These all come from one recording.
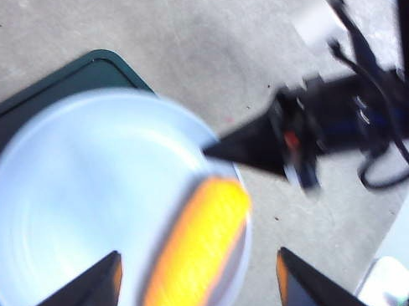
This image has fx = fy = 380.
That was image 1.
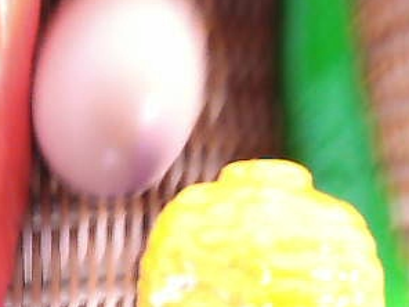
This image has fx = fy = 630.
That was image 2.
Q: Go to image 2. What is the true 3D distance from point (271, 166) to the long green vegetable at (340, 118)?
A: approx 80 mm
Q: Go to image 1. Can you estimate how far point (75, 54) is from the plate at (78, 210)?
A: approx 204 mm
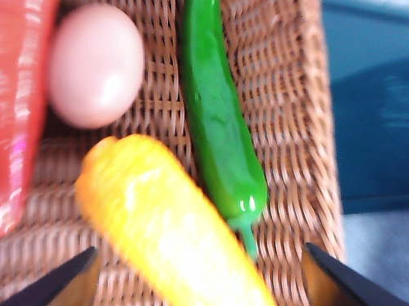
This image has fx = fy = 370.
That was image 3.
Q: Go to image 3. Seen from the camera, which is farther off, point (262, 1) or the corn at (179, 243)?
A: Looks like point (262, 1).
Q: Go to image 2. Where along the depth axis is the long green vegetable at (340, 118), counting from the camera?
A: 181 mm, roughly.
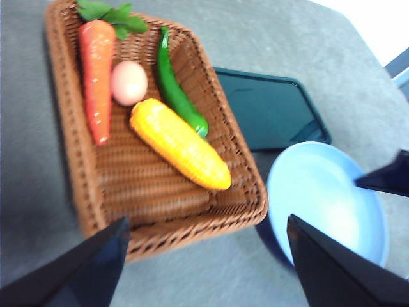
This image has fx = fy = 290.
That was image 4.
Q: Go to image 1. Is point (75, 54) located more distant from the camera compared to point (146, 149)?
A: yep
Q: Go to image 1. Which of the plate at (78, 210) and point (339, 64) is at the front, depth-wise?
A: The closer one is the plate at (78, 210).
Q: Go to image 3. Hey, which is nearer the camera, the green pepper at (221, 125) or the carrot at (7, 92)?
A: The nearer one is the carrot.
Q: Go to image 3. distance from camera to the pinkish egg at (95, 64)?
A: Roughly 163 mm from the viewpoint.
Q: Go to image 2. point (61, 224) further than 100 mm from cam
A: yep
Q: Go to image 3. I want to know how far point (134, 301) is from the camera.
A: About 194 mm from the camera.
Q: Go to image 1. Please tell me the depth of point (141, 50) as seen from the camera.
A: 472 mm from the camera.
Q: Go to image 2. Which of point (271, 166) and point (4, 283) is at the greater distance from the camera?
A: Point (4, 283) is deeper.
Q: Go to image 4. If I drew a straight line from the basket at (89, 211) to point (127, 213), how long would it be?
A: My estimate is 70 mm.
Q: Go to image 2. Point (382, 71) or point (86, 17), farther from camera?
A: Point (382, 71) sits farther back.
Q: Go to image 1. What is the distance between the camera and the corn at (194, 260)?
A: Around 305 mm.
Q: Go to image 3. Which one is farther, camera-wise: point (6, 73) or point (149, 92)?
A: Looks like point (149, 92).
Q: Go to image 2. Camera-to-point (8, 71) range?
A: Its depth is about 157 mm.
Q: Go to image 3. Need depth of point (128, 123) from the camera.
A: 203 mm.
